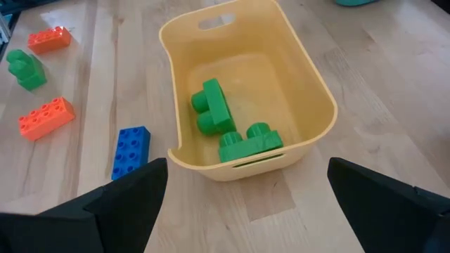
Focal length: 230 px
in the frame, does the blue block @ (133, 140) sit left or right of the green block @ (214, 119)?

Left.

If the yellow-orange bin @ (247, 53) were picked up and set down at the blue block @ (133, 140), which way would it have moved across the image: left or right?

Left.

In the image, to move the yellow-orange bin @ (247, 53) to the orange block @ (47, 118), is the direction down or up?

Down.

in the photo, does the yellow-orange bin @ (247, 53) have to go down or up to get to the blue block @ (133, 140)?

Down.

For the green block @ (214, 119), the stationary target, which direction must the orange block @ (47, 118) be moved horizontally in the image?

Right.

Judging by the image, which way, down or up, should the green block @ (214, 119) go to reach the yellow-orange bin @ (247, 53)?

Up.

